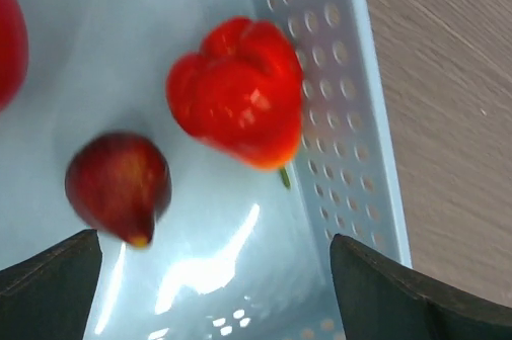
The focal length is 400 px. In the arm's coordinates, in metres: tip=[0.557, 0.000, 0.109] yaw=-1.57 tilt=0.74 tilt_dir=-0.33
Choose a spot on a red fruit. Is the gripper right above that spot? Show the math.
Red fruit: pixel (117, 182)
Spot straight below the gripper: (174, 197)
Error right in the picture ≈ -0.033 m
Error up in the picture ≈ 0.016 m
Picture right, in the arm's axes = (cos(yaw), sin(yaw)) = (cos(-1.57), sin(-1.57)) = (0.001, -1.000)
Picture up, in the arm's axes = (-sin(yaw), cos(yaw)) = (1.000, 0.001)
Move = error right × picture right + error up × picture up = -0.033 × (0.001, -1.000) + 0.016 × (1.000, 0.001) = (0.016, 0.033) m
Target = tip + move = (0.557, 0.000) + (0.016, 0.033) = (0.573, 0.033) m
Length of the move = √(0.016² + 0.033²) = 0.037 m
Lined up (within 0.02 m)? 0.037 ≥ 0.02, so no
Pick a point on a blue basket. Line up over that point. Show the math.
Blue basket: pixel (216, 320)
Spot straight below the gripper: (174, 197)
Error right in the picture ≈ 0.028 m
Error up in the picture ≈ -0.083 m
Picture right, in the arm's axes = (cos(yaw), sin(yaw)) = (cos(-1.57), sin(-1.57)) = (0.001, -1.000)
Picture up, in the arm's axes = (-sin(yaw), cos(yaw)) = (1.000, 0.001)
Move = error right × picture right + error up × picture up = 0.028 × (0.001, -1.000) + (-0.083) × (1.000, 0.001) = (-0.083, -0.028) m
Target = tip + move = (0.557, 0.000) + (-0.083, -0.028) = (0.474, -0.028) m
Length of the move = √((-0.083)² + (-0.028)²) = 0.088 m
Lined up before moving (within 0.02 m)? 0.088 ≥ 0.02, so no
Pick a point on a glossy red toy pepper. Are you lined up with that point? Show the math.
Glossy red toy pepper: pixel (234, 91)
Spot straight below the gripper: (174, 197)
Error right in the picture ≈ 0.017 m
Error up in the picture ≈ 0.056 m
Picture right, in the arm's axes = (cos(yaw), sin(yaw)) = (cos(-1.57), sin(-1.57)) = (0.001, -1.000)
Picture up, in the arm's axes = (-sin(yaw), cos(yaw)) = (1.000, 0.001)
Move = error right × picture right + error up × picture up = 0.017 × (0.001, -1.000) + 0.056 × (1.000, 0.001) = (0.056, -0.017) m
Target = tip + move = (0.557, 0.000) + (0.056, -0.017) = (0.613, -0.017) m
Length of the move = √(0.056² + (-0.017)²) = 0.059 m
Lined up (within 0.02 m)? 0.059 ≥ 0.02, so no
